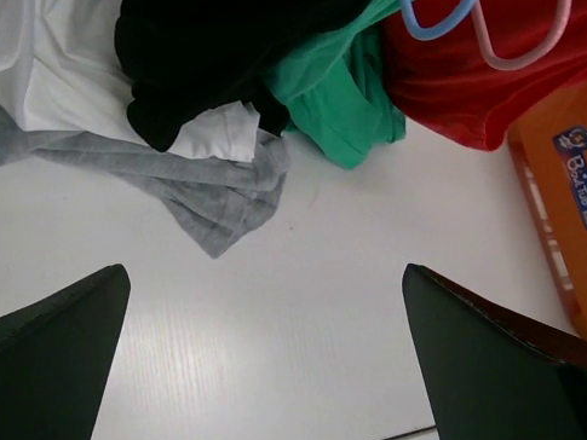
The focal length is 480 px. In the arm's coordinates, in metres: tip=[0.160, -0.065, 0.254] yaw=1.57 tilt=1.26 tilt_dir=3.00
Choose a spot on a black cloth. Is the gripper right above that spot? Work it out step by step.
Black cloth: at (216, 9)
Where the gripper would land: (138, 343)
Offset right in the picture ≈ 0.003 m
Offset up in the picture ≈ 0.179 m
Picture right, in the arm's axes = (cos(yaw), sin(yaw)) = (cos(1.57), sin(1.57)) = (0.001, 1.000)
Picture up, in the arm's axes = (-sin(yaw), cos(yaw)) = (-1.000, 0.001)
Move = offset right * picture right + offset up * picture up = 0.003 * (0.001, 1.000) + 0.179 * (-1.000, 0.001) = (-0.179, 0.003) m
Goal = tip + move = (0.160, -0.065) + (-0.179, 0.003) = (-0.019, -0.062) m
Length of the move = sqrt((-0.179)^2 + 0.003^2) = 0.179 m
Lined up (within 0.02 m)? 0.179 >= 0.02, so no
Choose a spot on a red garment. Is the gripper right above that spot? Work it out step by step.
Red garment: at (439, 81)
Where the gripper would land: (138, 343)
Offset right in the picture ≈ 0.198 m
Offset up in the picture ≈ 0.200 m
Picture right, in the arm's axes = (cos(yaw), sin(yaw)) = (cos(1.57), sin(1.57)) = (0.001, 1.000)
Picture up, in the arm's axes = (-sin(yaw), cos(yaw)) = (-1.000, 0.001)
Move = offset right * picture right + offset up * picture up = 0.198 * (0.001, 1.000) + 0.200 * (-1.000, 0.001) = (-0.200, 0.198) m
Goal = tip + move = (0.160, -0.065) + (-0.200, 0.198) = (-0.040, 0.133) m
Length of the move = sqrt((-0.200)^2 + 0.198^2) = 0.281 m
Lined up (within 0.02 m)? 0.281 >= 0.02, so no
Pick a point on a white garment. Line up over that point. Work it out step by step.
White garment: at (22, 23)
Where the gripper would land: (138, 343)
Offset right in the picture ≈ -0.094 m
Offset up in the picture ≈ 0.131 m
Picture right, in the arm's axes = (cos(yaw), sin(yaw)) = (cos(1.57), sin(1.57)) = (0.001, 1.000)
Picture up, in the arm's axes = (-sin(yaw), cos(yaw)) = (-1.000, 0.001)
Move = offset right * picture right + offset up * picture up = -0.094 * (0.001, 1.000) + 0.131 * (-1.000, 0.001) = (-0.131, -0.094) m
Goal = tip + move = (0.160, -0.065) + (-0.131, -0.094) = (0.029, -0.159) m
Length of the move = sqrt((-0.131)^2 + (-0.094)^2) = 0.161 m
Lined up to begin with (within 0.02 m)? 0.161 >= 0.02, so no
